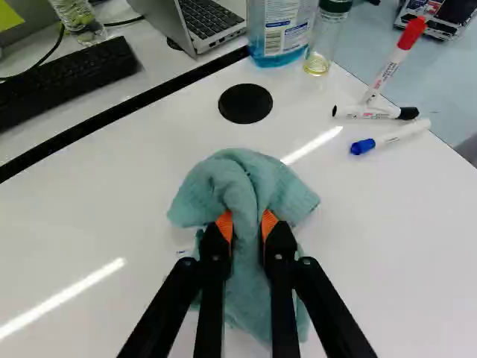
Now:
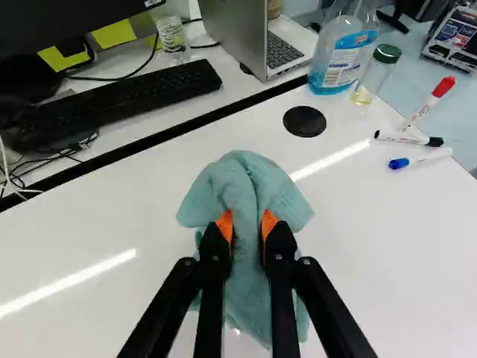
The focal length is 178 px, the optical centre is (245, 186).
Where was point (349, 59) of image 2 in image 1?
[289, 13]
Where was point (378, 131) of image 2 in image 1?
[335, 107]
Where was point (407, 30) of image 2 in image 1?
[379, 2]
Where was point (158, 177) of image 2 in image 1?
[51, 199]
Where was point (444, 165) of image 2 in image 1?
[422, 143]
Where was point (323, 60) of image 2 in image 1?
[259, 21]
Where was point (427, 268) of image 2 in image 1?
[405, 286]
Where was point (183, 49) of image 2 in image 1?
[94, 28]
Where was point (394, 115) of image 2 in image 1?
[357, 85]
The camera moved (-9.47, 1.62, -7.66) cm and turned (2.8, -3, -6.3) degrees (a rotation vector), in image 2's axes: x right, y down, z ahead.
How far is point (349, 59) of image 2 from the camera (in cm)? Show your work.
Same point in image 1: (289, 13)
Lens distortion: small
Without the rotation = (289, 13) rotated by (-2.8, 3, 6.3) degrees = (315, 33)
Parallax in x = 315 - 349 = -34 px
Pixels from centre = 315 - 245 = 70 px
Depth = (focal length * move right - pixels from centre * move ahead) / parallax = (178 * (-9.47) - 70 * (-7.66)) / (-34) = (-1685.66 - (-536.2)) / (-34) = -1149.46 / (-34) = 33.8 cm
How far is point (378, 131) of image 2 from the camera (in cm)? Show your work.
Same point in image 1: (335, 107)
Lens distortion: small
Without the rotation = (335, 107) rotated by (-2.8, 3, 6.3) degrees = (353, 126)
Parallax in x = 353 - 378 = -25 px
Pixels from centre = 353 - 245 = 108 px
Depth = (focal length * move right - pixels from centre * move ahead) / parallax = (178 * (-9.47) - 108 * (-7.66)) / (-25) = (-1685.66 - (-827.28)) / (-25) = -858.38 / (-25) = 34.3 cm
